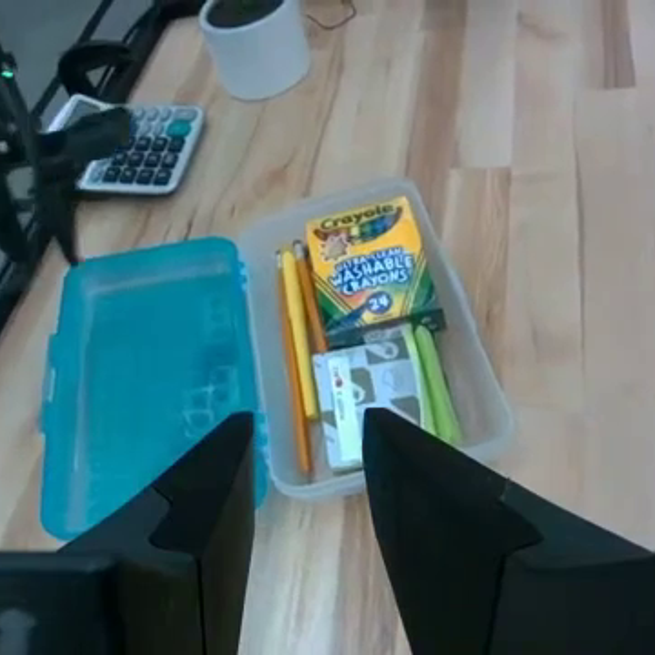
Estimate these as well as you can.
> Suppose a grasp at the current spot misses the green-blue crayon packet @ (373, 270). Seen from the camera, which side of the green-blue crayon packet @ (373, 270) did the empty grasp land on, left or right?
left
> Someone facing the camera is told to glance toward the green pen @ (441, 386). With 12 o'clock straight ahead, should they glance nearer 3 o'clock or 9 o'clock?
9 o'clock
